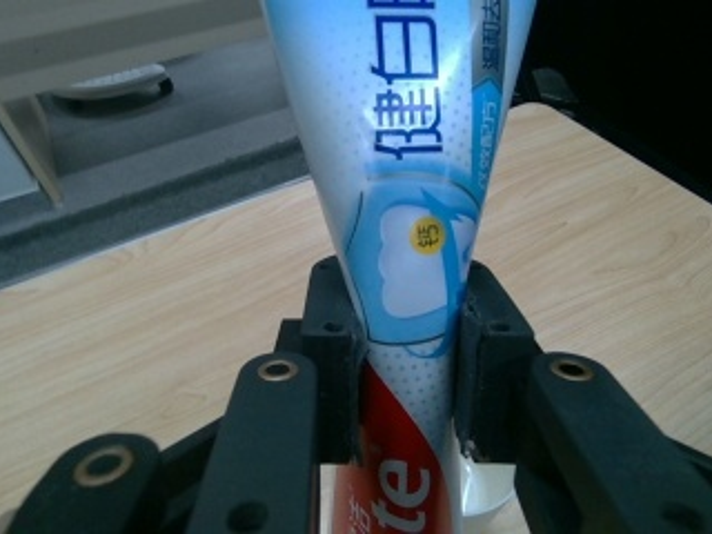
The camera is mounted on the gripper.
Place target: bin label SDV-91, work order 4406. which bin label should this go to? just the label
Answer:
SDV-91
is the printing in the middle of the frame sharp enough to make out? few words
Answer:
yes, reasonably sharp
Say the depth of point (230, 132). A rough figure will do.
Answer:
166 centimeters
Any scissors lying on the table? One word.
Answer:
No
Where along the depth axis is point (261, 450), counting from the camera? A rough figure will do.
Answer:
6 centimeters
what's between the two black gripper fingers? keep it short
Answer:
a blue, white and red tube
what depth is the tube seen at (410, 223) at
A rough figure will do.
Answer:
8 centimeters
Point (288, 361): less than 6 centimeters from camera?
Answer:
No
